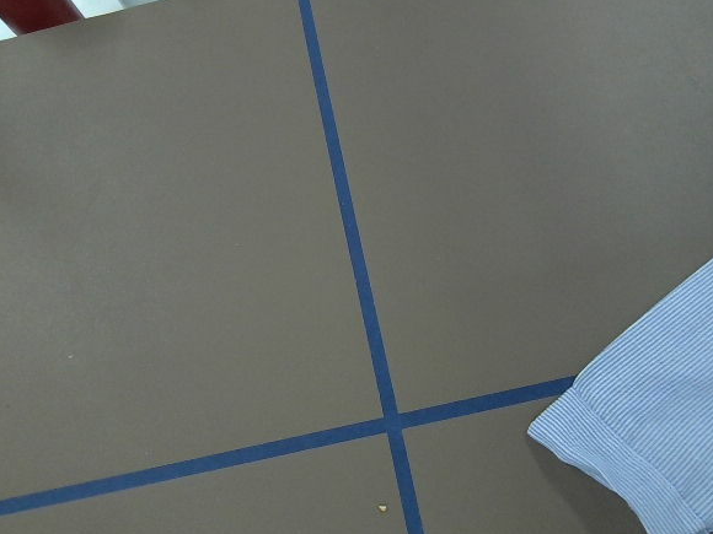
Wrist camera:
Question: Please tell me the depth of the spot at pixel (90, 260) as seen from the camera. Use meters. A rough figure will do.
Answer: roughly 0.44 meters

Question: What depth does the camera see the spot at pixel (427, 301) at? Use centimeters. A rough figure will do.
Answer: roughly 40 centimeters

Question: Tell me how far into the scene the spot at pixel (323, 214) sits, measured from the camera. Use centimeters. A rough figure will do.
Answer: roughly 43 centimeters

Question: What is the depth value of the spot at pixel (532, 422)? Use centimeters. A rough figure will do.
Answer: roughly 36 centimeters

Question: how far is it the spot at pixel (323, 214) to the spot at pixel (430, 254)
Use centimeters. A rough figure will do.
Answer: roughly 9 centimeters

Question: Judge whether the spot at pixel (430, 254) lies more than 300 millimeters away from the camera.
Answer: yes

